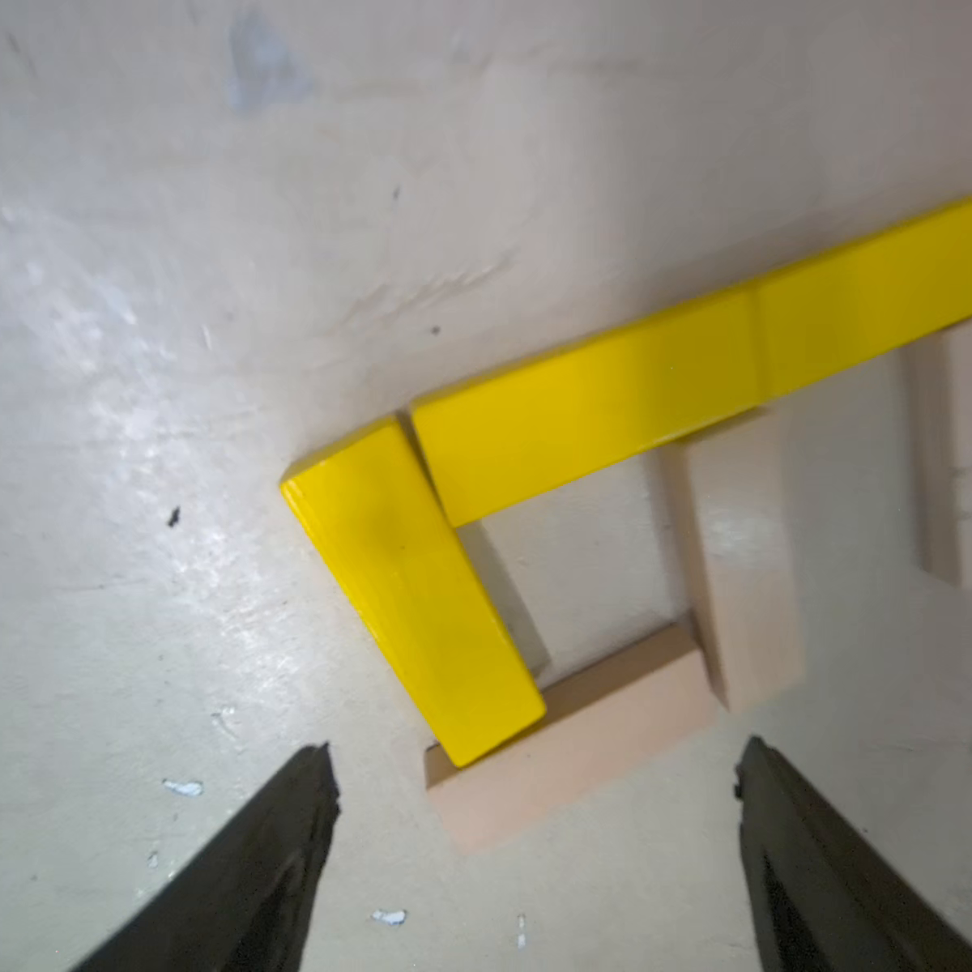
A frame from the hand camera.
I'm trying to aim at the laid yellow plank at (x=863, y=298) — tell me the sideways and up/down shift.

8.8cm right, then 6.3cm up.

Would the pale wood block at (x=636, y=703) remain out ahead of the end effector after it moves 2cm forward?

Yes.

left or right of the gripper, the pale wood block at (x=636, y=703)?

Right.

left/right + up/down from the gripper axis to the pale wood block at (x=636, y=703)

2.9cm right, then 4.3cm down.

